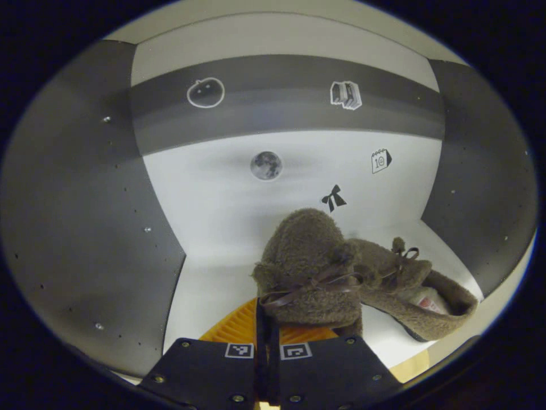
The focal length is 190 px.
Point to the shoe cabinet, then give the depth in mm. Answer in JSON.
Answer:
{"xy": [217, 194], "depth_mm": 239}

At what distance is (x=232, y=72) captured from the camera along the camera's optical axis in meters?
0.148

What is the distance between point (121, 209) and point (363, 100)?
12.85 inches

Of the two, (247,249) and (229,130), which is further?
(247,249)

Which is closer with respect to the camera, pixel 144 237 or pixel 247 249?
pixel 144 237

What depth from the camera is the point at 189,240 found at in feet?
0.917

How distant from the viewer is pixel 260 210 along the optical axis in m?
0.263

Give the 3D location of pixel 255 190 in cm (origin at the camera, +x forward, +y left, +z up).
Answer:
(24.2, 2.4, 2.2)

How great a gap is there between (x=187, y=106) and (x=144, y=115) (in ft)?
0.199

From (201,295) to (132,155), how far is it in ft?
0.800

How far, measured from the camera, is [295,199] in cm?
25.8

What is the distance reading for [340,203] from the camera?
27.2 centimetres

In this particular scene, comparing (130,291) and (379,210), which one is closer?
(130,291)

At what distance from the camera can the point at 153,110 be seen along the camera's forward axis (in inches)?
6.14

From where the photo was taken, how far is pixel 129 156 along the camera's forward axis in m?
0.162

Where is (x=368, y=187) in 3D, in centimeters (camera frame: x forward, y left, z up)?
(26.1, -15.2, 3.1)

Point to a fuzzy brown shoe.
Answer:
(305, 256)

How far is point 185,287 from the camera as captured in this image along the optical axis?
0.238 m

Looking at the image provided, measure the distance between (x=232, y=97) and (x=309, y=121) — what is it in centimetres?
9.5
